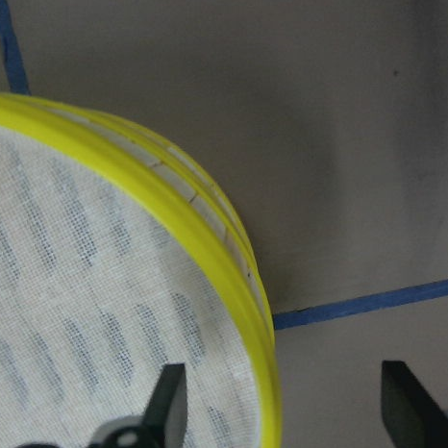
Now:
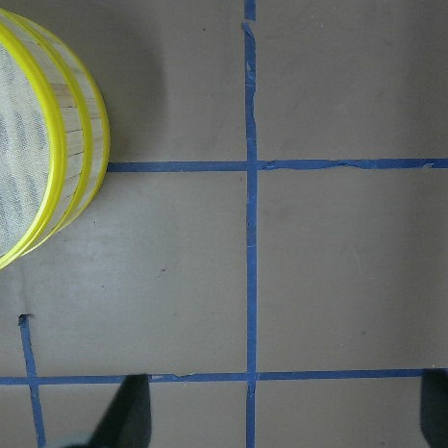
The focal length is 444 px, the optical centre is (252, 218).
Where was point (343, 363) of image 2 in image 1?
out of view
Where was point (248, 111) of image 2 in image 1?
out of view
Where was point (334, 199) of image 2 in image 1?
out of view
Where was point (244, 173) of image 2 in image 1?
out of view
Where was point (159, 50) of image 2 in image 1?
[323, 123]
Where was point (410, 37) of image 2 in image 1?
out of view
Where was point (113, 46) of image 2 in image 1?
[248, 131]
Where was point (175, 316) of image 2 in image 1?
out of view
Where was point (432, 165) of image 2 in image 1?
out of view
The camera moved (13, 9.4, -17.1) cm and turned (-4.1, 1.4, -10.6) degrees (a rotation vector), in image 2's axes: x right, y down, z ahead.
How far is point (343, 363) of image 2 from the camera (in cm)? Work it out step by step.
In image 1: out of view, so can't triangulate
Depth ≈ 49.6 cm
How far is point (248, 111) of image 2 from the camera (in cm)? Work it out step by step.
In image 1: out of view, so can't triangulate
Depth ≈ 42.6 cm
